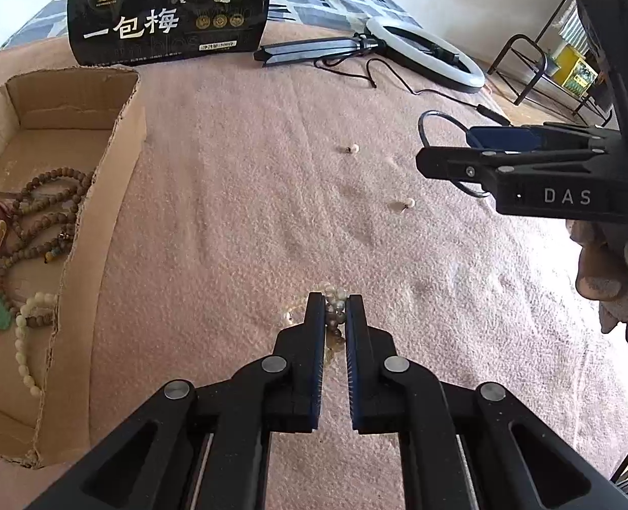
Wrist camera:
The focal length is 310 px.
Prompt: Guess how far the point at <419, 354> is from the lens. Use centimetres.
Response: 20.3 centimetres

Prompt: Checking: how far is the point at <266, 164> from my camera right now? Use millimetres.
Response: 246 millimetres

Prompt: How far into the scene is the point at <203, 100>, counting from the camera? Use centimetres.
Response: 26.4 centimetres

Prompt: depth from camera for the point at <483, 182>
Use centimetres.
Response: 13.5 centimetres

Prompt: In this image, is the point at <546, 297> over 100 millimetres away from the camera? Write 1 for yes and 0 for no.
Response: 1

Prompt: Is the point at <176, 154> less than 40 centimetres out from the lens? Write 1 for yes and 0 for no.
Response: 1

